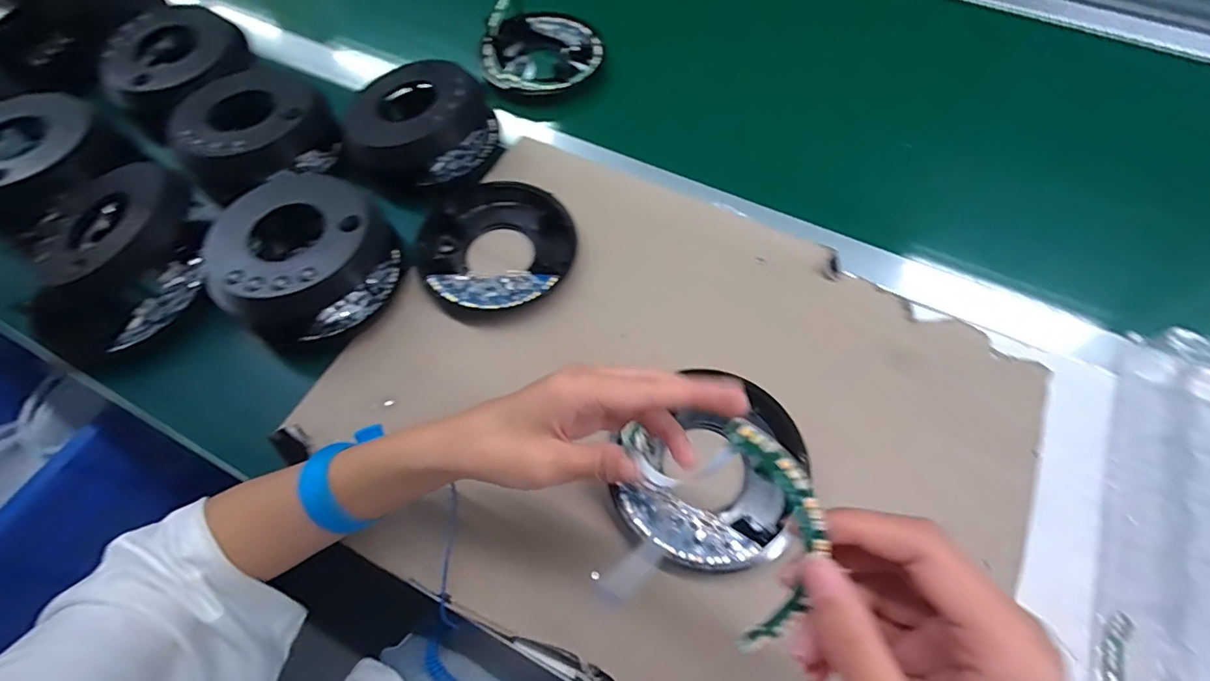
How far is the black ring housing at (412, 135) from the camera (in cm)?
46.2
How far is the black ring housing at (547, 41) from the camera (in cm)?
54.4
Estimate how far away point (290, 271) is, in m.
0.36
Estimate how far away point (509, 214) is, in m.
0.41
